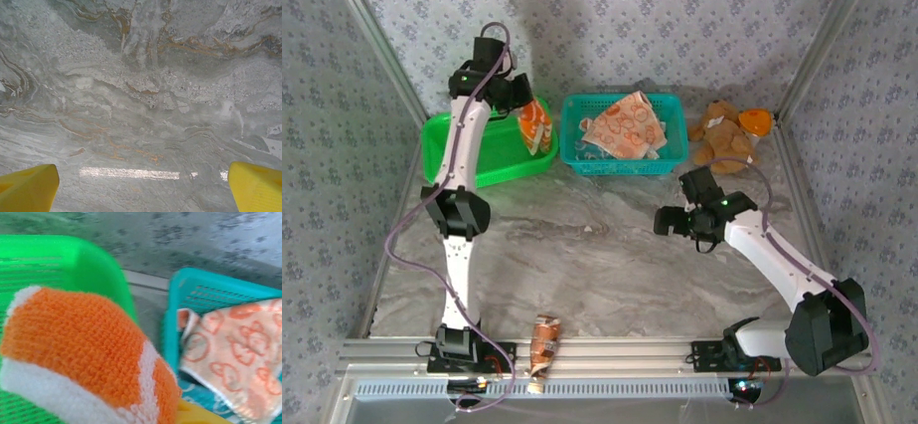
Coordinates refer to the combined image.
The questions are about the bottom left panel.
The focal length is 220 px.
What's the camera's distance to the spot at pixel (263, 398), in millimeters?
344 mm
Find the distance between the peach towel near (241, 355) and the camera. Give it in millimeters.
340 mm
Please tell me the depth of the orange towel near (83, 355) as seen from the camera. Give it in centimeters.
5.0 cm
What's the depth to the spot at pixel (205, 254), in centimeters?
33.3 cm
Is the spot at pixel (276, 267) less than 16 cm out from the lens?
No
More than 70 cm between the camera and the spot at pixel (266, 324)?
No
